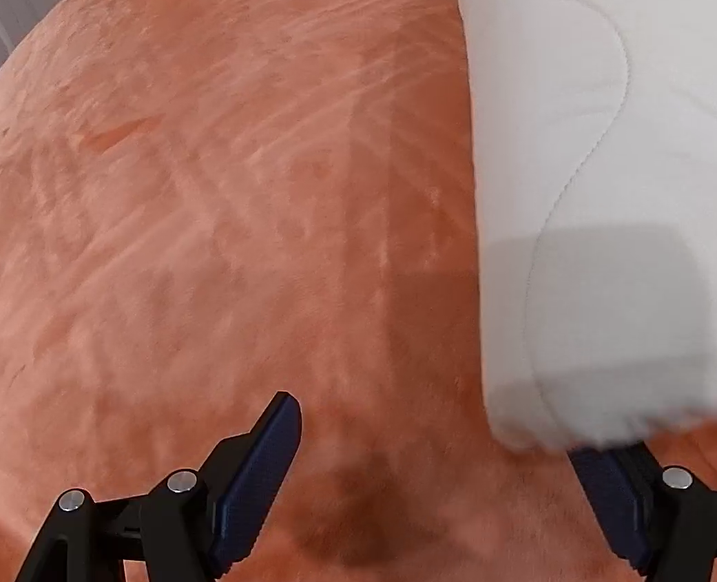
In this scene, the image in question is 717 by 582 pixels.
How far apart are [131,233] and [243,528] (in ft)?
0.551

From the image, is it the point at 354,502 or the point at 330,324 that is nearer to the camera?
the point at 354,502

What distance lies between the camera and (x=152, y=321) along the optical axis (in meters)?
0.172

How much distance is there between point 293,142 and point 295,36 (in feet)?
0.372

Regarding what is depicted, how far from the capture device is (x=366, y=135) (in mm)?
208

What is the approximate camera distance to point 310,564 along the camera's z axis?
0.129 metres

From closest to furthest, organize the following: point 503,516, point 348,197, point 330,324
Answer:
point 503,516 → point 330,324 → point 348,197

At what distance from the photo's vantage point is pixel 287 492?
14.0cm

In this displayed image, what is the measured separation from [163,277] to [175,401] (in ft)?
0.188

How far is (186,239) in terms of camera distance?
0.189 meters

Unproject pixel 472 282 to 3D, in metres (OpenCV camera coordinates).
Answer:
(0.046, -0.004, 0.167)

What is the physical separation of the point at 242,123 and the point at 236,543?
0.210m

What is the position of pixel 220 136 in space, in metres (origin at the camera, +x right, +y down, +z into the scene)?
(-0.079, -0.085, 0.218)

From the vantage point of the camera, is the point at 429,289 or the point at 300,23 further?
the point at 300,23

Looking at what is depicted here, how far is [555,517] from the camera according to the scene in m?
0.126

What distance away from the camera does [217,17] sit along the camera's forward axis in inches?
11.26

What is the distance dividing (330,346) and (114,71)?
0.958 ft

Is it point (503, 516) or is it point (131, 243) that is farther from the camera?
point (131, 243)

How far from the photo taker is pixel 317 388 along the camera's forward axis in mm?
155

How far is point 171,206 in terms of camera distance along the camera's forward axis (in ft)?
0.654

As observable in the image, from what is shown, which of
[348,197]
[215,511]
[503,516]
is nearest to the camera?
[215,511]

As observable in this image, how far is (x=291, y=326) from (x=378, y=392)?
0.141 ft

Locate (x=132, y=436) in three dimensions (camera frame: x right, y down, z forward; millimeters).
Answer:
(-96, 59, 152)
